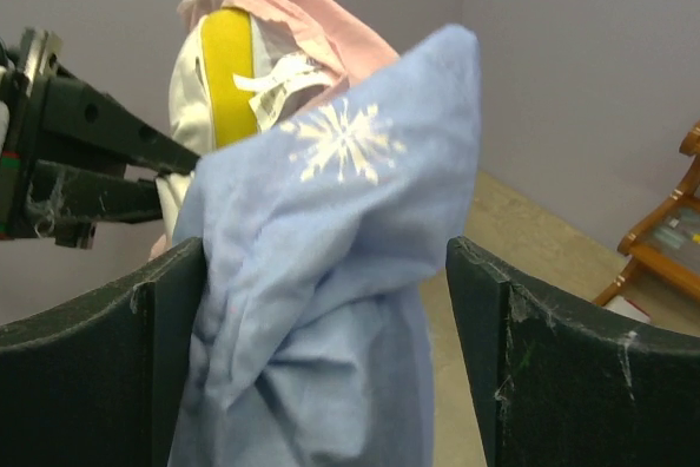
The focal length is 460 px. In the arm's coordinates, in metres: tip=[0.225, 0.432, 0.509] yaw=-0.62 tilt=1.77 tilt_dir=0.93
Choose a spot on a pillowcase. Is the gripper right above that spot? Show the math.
Pillowcase: pixel (335, 203)
Spot straight below the gripper: (327, 246)
Offset right in the picture ≈ 0.005 m
Offset up in the picture ≈ -0.006 m, after correcting for the viewing angle (in raw pixels, the point is above the landing spot)
Picture right, in the arm's axes = (cos(yaw), sin(yaw)) = (cos(-0.62), sin(-0.62)) = (0.814, -0.581)
Picture up, in the arm's axes = (-sin(yaw), cos(yaw)) = (0.581, 0.814)
Move = offset right × picture right + offset up × picture up = 0.005 × (0.814, -0.581) + (-0.006) × (0.581, 0.814) = (0.001, -0.008) m
New position = tip + move = (0.225, 0.432) + (0.001, -0.008) = (0.226, 0.424) m
Distance to move = √(0.001² + (-0.008)²) = 0.008 m
Lined up (within 0.02 m)? 0.008 < 0.02, so yes
